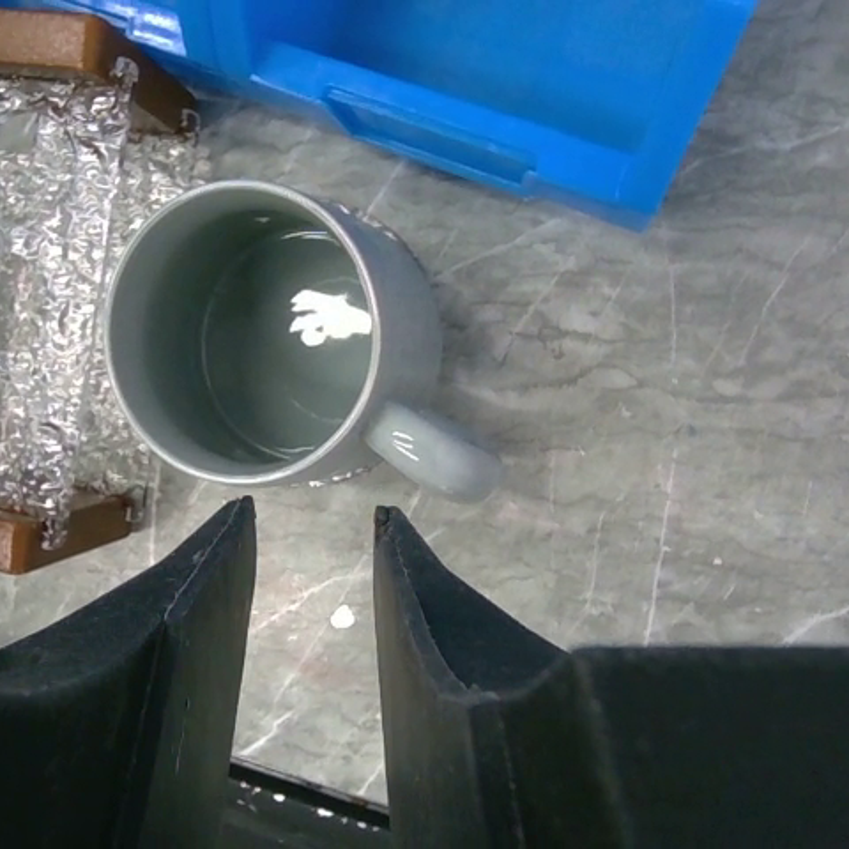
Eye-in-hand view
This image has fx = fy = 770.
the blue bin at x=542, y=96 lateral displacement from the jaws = Right by 8.1 cm.
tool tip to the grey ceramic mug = 17.5 cm.
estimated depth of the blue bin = 28.8 cm.
